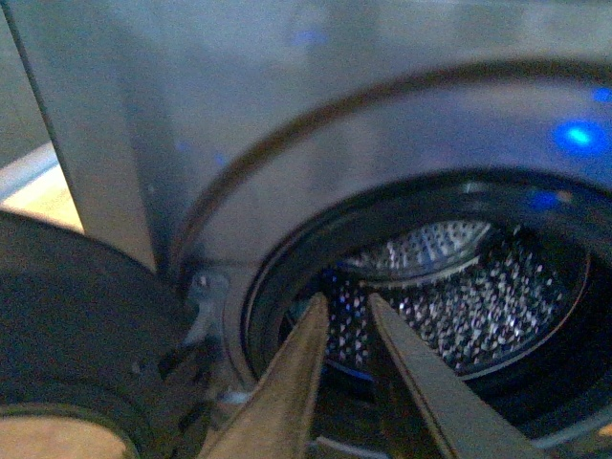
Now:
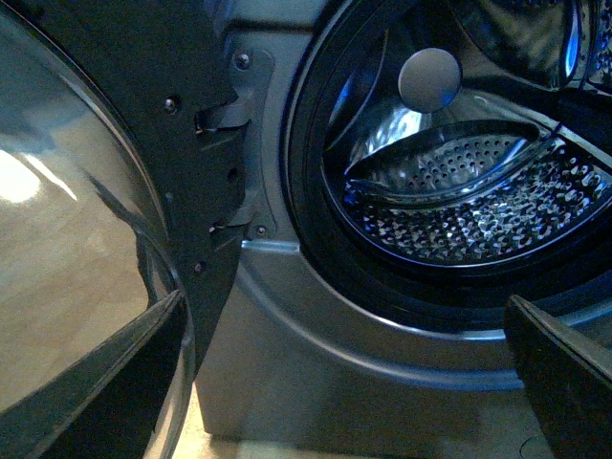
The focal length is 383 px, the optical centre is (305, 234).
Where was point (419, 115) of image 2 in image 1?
hidden
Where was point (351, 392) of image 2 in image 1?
out of view
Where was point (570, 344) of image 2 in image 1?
on the gripper
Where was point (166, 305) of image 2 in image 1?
on the gripper
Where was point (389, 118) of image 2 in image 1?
hidden
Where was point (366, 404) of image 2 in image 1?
out of view
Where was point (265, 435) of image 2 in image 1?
out of view
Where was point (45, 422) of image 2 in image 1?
on the gripper
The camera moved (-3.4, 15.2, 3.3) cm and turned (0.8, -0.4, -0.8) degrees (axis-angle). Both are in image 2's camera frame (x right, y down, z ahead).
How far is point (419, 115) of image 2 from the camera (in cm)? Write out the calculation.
Same point in image 1: hidden, so can't triangulate
Estimated depth ~ 72.6 cm
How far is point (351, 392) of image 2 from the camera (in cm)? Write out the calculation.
Same point in image 1: out of view, so can't triangulate
Estimated depth ~ 45.9 cm
